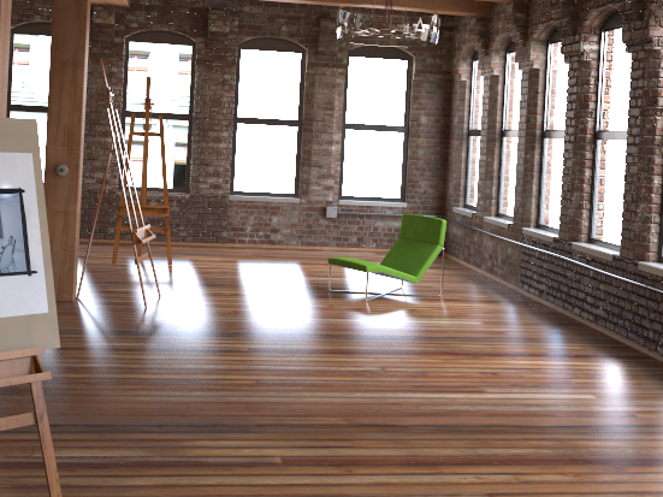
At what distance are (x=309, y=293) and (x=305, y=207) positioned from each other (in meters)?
4.04

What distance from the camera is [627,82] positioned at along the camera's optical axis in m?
9.19

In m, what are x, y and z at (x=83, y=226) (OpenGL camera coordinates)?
(-3.24, 0.30, -14.14)

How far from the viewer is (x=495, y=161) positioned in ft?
41.8

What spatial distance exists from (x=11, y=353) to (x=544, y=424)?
10.2 ft

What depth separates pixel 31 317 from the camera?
435cm

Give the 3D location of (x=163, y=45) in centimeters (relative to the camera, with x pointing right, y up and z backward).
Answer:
(-225, 272, -1418)

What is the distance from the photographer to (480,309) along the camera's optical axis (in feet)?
33.0

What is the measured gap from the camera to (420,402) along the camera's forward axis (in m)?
6.44

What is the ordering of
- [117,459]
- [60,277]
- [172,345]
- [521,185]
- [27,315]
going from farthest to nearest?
[521,185]
[60,277]
[172,345]
[117,459]
[27,315]

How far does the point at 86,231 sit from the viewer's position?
14.1 meters

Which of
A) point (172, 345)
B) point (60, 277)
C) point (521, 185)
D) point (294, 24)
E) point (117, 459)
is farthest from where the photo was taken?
point (294, 24)

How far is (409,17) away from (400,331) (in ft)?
8.43

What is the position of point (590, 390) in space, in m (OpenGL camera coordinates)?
(1.68, -0.92, -6.96)

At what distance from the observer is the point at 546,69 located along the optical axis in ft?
36.6

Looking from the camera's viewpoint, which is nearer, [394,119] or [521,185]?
[521,185]

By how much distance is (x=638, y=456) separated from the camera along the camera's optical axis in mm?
5521

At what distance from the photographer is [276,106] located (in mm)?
14492

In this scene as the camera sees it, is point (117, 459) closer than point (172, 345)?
Yes

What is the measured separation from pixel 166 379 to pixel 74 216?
10.1 feet

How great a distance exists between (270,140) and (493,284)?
4168 mm

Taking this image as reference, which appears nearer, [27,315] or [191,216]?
[27,315]

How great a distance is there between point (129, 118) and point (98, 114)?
0.43 meters
